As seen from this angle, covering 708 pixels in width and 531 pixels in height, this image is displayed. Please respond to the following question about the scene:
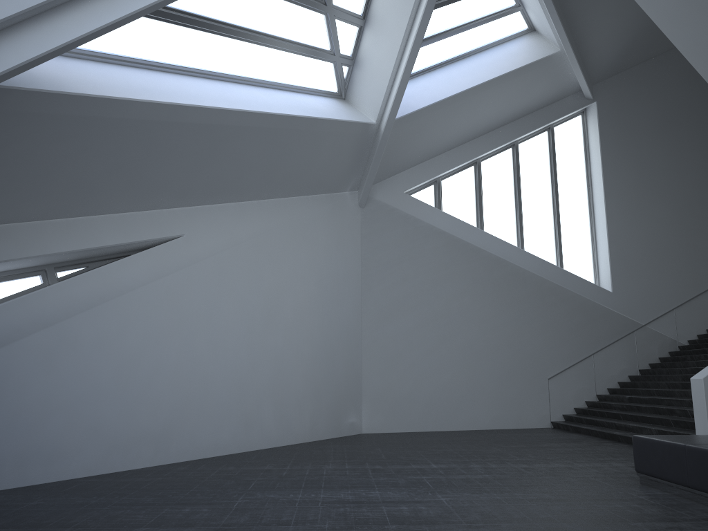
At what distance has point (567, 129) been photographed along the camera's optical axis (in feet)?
62.0

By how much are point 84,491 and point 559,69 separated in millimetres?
15418

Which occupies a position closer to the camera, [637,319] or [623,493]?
[623,493]

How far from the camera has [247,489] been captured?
7179 millimetres

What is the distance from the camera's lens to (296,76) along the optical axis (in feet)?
40.6

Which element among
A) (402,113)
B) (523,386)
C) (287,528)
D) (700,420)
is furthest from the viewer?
(523,386)

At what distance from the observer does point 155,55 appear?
934 centimetres

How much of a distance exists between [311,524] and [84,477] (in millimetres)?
4208

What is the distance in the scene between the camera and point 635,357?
57.2 feet

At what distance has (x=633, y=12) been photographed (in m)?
16.9

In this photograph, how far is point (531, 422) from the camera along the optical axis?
16.0 metres

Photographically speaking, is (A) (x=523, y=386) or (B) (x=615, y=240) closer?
(A) (x=523, y=386)

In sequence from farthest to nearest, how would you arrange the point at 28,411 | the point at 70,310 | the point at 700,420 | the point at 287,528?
the point at 700,420
the point at 70,310
the point at 28,411
the point at 287,528

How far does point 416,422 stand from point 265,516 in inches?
383

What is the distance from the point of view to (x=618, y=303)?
57.7ft

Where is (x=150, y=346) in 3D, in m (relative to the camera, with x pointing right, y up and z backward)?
(-3.09, -1.23, -9.30)

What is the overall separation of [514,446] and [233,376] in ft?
17.8

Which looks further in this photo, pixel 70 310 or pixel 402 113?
pixel 402 113

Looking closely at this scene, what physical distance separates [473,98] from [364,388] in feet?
25.4

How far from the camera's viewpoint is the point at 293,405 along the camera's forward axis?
12327 mm

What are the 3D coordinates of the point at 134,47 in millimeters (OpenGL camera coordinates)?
(-3206, 3186, -8955)

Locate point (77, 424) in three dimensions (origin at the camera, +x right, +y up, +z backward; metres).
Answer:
(-3.66, -2.10, -8.12)

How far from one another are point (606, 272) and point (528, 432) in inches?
230
